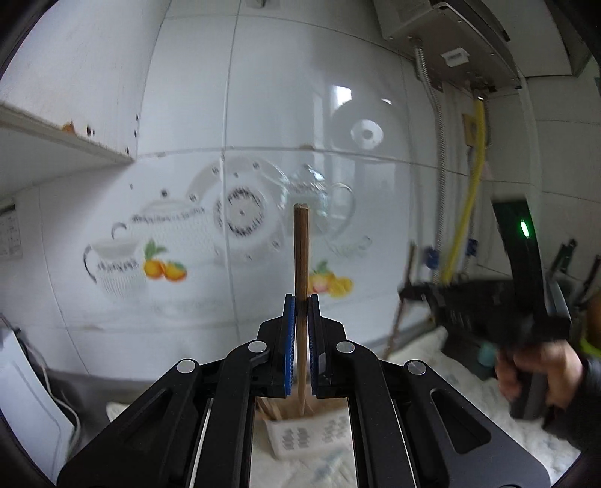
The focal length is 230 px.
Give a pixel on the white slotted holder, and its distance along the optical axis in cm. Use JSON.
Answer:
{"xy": [300, 437], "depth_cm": 24.2}

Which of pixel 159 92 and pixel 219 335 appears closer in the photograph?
pixel 159 92

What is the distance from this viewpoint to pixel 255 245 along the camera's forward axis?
12.41 inches

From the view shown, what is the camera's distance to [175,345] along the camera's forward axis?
298 mm

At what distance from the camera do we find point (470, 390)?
1.110 ft

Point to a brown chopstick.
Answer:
(301, 255)

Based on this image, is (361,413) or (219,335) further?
(219,335)

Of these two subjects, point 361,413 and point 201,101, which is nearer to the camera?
point 361,413

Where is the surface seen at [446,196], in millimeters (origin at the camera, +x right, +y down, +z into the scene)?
(323, -105, 441)

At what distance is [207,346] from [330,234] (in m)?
0.264

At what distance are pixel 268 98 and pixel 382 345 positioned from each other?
1.631 feet

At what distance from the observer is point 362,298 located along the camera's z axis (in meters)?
0.402

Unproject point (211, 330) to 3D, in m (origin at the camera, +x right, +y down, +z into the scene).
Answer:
(-0.139, 0.133, 0.315)

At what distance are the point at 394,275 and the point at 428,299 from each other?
0.806ft

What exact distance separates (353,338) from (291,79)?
0.465m

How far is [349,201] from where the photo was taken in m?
0.353

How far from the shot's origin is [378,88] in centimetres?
33.3

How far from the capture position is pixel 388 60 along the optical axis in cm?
32.7

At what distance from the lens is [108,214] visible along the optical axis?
0.230 metres

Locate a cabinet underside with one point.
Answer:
[56, 134]
